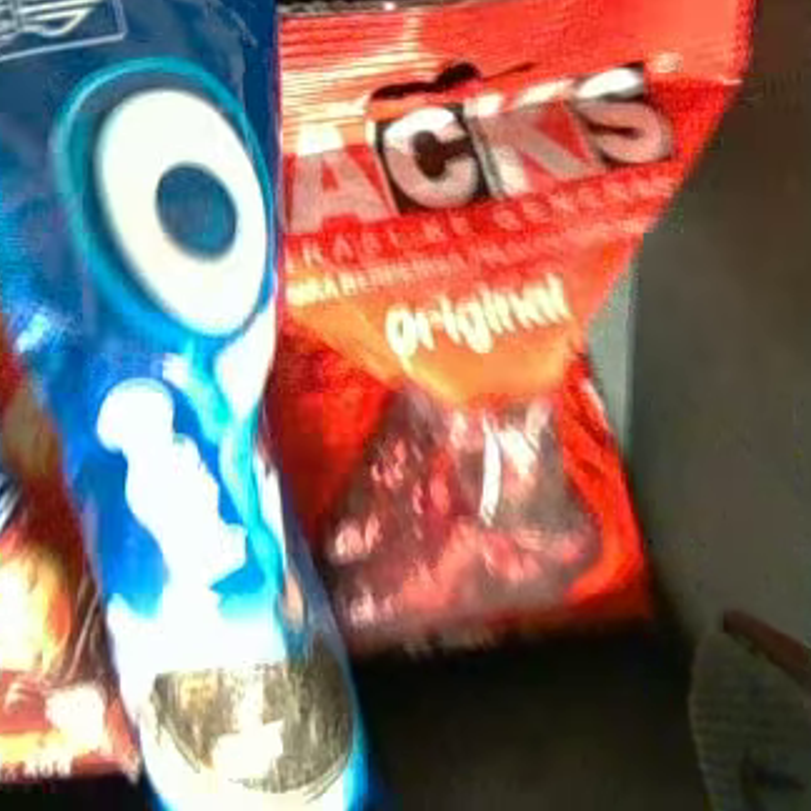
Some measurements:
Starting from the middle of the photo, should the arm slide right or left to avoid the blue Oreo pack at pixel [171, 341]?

right

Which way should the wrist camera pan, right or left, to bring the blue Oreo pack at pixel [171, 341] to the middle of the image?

left

